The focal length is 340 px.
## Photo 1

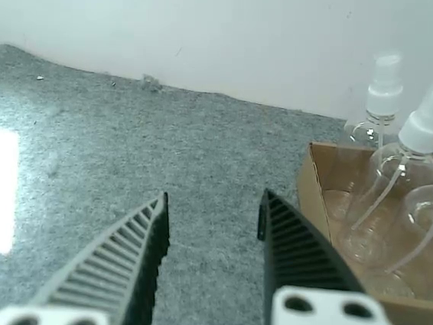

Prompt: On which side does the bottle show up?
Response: right

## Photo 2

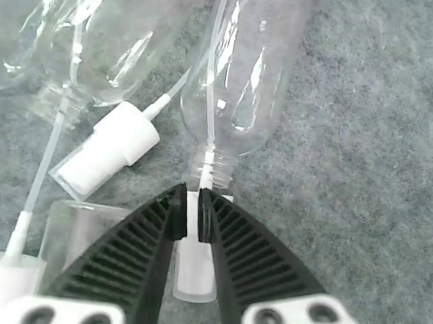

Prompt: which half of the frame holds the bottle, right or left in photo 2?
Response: left

